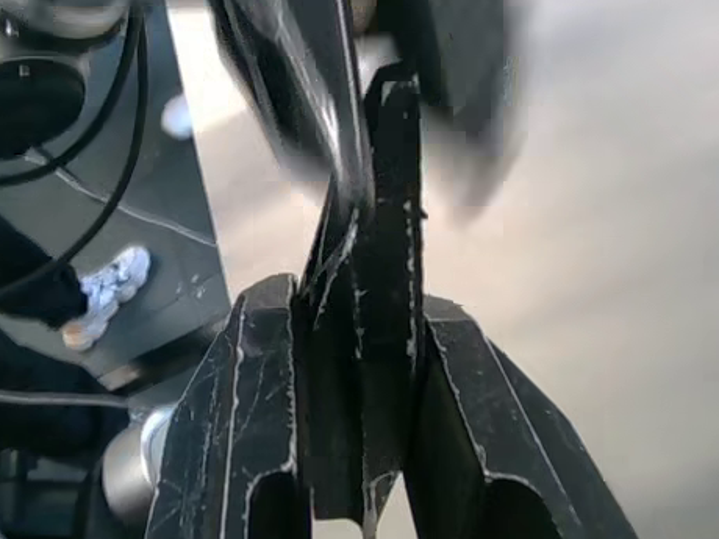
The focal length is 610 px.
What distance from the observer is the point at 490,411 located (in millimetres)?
67

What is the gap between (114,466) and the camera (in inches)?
15.35

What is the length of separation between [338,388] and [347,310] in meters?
0.01

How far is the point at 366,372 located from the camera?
0.239 feet

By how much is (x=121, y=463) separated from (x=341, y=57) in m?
0.38

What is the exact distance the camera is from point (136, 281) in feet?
3.63

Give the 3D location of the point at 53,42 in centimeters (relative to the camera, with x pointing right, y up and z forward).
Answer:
(-12.4, 9.2, 23.2)

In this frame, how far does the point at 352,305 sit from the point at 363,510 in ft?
0.09

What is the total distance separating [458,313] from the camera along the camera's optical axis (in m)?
0.08

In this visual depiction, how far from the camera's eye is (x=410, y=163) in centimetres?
7.2

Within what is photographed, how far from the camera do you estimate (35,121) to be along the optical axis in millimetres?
257

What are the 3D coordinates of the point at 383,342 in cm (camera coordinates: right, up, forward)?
(0.3, -0.8, 7.2)

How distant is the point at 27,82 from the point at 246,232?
0.429 feet

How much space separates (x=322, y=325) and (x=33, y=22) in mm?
216

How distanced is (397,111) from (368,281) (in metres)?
0.02

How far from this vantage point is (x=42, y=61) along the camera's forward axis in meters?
0.24

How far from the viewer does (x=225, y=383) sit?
0.218ft

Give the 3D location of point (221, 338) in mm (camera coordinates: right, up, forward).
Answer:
(-17, -8, 74)
